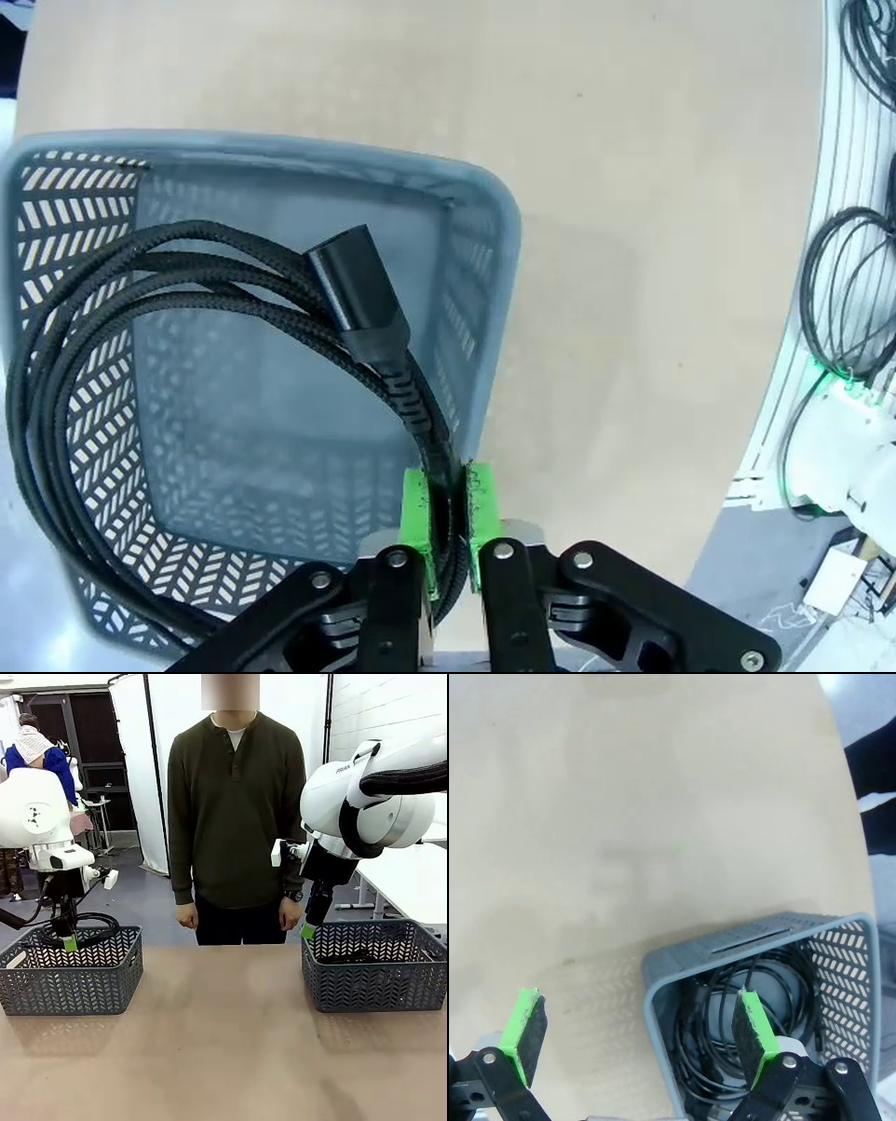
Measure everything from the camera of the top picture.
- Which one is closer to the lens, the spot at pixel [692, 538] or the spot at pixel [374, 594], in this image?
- the spot at pixel [374, 594]
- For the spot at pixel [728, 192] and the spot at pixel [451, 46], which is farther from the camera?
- the spot at pixel [728, 192]
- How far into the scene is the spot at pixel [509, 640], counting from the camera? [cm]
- approximately 7.8 cm
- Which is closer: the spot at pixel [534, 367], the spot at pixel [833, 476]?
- the spot at pixel [534, 367]
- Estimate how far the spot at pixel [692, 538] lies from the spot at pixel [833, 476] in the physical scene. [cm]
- approximately 26.7 cm
